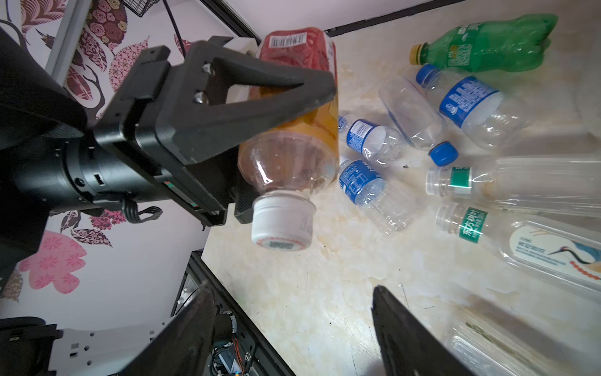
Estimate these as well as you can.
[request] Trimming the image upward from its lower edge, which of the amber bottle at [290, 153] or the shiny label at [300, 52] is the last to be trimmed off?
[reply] the shiny label
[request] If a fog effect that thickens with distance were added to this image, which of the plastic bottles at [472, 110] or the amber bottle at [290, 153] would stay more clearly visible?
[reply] the amber bottle
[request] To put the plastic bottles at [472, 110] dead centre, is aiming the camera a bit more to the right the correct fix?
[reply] yes
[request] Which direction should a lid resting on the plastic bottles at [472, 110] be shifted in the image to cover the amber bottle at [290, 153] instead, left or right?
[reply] left
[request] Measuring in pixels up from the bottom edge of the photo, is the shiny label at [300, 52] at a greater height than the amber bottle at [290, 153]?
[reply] yes
